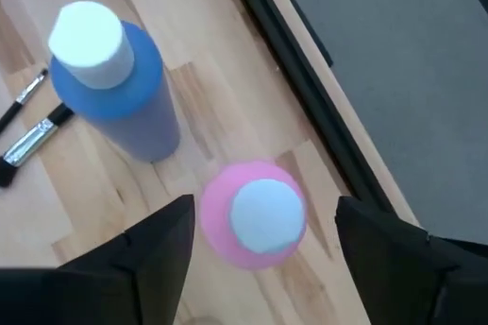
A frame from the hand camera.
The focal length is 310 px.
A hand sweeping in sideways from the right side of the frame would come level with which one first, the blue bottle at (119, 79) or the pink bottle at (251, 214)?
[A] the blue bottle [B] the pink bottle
B
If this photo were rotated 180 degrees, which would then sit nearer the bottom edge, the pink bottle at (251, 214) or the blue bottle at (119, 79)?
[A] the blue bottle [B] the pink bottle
A
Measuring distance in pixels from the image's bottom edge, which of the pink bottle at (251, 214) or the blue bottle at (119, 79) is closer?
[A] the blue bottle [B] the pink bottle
B
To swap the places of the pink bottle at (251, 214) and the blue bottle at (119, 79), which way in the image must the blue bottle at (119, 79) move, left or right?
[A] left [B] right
B
